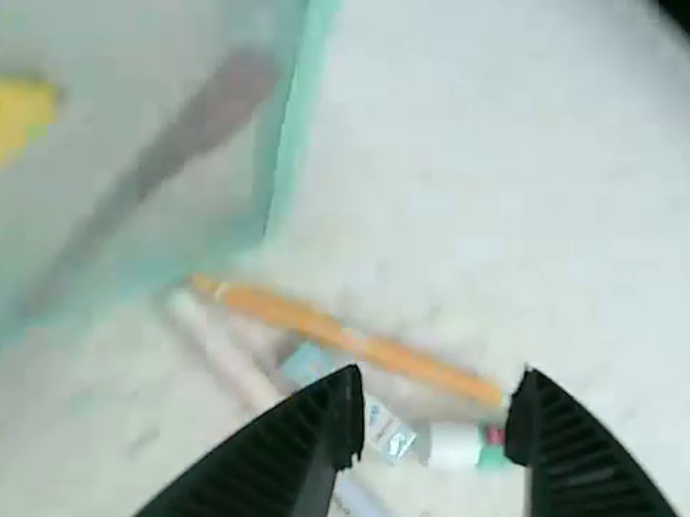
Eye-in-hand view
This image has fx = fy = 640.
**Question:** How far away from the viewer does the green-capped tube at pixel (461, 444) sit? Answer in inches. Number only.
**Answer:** 10.9

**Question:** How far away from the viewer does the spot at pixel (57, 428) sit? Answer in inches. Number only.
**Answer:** 9.8

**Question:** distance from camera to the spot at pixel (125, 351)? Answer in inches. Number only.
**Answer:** 10.4

